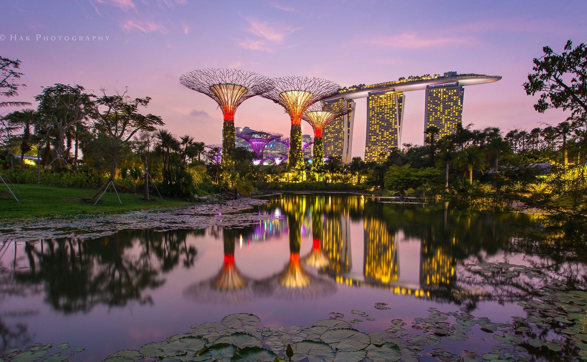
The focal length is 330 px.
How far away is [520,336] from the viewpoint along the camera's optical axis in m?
3.82

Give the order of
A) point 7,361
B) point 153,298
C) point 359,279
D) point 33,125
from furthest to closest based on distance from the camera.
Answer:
point 33,125
point 359,279
point 153,298
point 7,361

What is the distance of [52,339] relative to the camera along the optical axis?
3603 millimetres

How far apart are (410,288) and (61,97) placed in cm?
3251

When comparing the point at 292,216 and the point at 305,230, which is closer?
the point at 305,230

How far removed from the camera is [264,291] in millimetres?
5563

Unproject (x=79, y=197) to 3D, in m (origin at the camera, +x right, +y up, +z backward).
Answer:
(-12.34, -0.94, -18.56)

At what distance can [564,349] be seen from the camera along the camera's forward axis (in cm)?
350

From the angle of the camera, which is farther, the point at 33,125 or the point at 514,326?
the point at 33,125

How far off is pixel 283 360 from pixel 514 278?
5.36 m

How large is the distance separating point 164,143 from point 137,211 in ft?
31.3

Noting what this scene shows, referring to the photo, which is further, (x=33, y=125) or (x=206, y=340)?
(x=33, y=125)

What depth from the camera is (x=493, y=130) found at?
5380 cm

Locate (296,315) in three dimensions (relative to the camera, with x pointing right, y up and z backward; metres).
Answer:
(0.04, -1.85, -4.50)

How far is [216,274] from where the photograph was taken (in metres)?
6.60

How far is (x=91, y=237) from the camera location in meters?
9.51

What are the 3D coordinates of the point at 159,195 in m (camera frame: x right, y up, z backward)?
(-9.99, -1.07, -24.23)

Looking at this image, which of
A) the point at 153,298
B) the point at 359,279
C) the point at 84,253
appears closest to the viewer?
the point at 153,298

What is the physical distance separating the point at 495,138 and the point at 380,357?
1749 inches

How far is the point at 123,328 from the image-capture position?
393 centimetres

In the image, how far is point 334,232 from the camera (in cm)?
1233

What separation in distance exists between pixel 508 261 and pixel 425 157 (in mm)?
50015

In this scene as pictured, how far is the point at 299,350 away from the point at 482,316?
2770 millimetres
